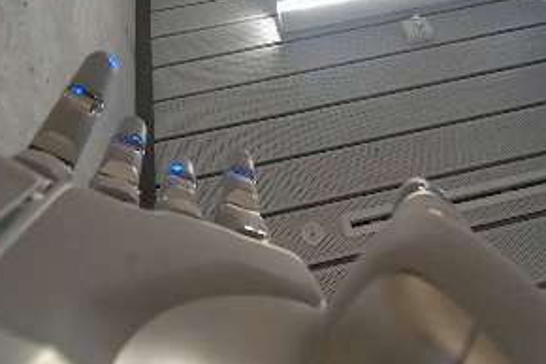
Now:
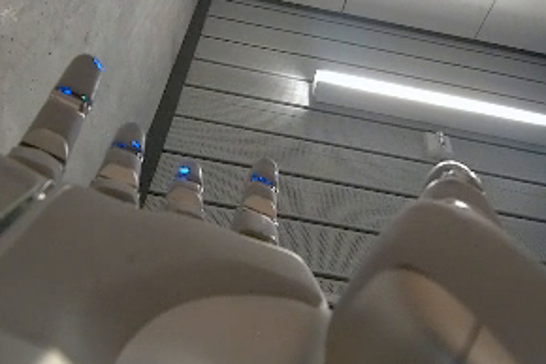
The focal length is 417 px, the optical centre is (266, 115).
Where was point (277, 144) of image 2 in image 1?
[261, 90]
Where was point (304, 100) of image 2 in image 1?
[274, 37]
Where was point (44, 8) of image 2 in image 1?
out of view
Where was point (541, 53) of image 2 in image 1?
out of view
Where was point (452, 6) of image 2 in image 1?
out of view
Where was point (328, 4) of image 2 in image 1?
out of view
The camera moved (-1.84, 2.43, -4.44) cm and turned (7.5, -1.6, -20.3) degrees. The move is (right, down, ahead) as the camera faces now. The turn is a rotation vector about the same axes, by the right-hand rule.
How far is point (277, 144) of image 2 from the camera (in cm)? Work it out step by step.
Same point in image 1: (261, 90)
Lens distortion: small
With the camera's turn undone = (261, 90) rotated by (-7.5, 1.6, 20.3) degrees = (272, 145)
Disparity in x = 272 - 277 = -5 px, too small to triangulate
Depth: about 183.0 cm
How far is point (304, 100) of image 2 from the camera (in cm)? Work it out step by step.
Same point in image 1: (274, 37)
Lens distortion: small, but non-square pixels can throw off triangulation
Depth: about 204.2 cm
